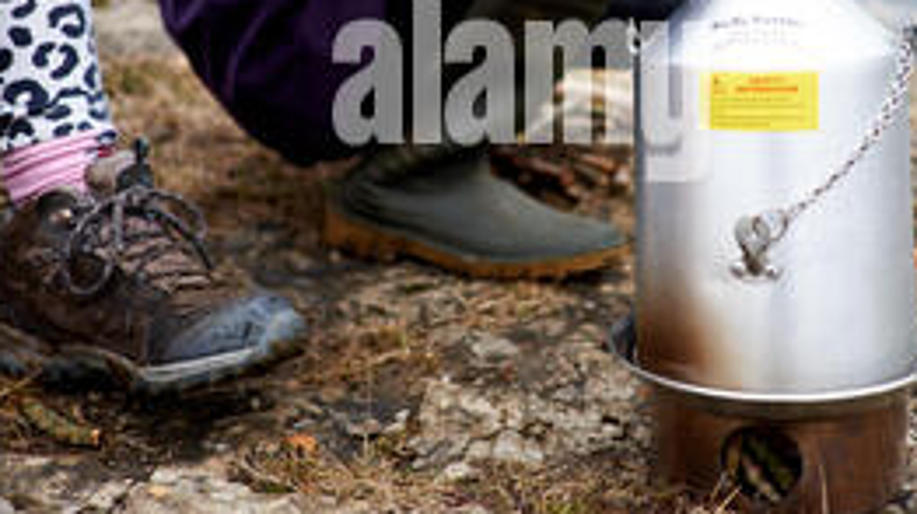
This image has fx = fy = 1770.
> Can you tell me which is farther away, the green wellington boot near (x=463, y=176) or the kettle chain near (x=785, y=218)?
The green wellington boot.
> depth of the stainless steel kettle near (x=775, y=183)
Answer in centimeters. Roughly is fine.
99 cm.
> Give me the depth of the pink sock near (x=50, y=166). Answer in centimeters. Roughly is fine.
114 cm.
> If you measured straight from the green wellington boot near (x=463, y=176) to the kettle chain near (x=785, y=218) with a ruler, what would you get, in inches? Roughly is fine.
21 in.
